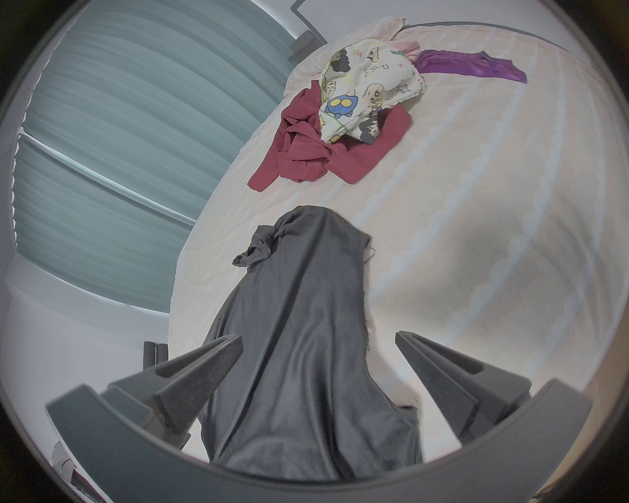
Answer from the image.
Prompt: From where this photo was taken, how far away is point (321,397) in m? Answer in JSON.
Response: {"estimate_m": 0.153}

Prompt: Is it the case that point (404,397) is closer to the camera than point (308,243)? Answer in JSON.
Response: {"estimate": true}

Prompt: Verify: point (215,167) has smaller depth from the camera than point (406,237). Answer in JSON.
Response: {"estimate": false}

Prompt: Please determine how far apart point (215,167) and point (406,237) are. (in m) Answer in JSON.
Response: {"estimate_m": 1.569}

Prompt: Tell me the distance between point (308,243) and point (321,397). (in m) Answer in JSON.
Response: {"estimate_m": 0.193}

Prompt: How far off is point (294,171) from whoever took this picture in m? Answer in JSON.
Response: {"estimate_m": 0.303}

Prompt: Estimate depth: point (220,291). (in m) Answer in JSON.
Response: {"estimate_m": 0.408}

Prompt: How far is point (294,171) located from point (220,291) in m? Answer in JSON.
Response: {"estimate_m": 0.349}

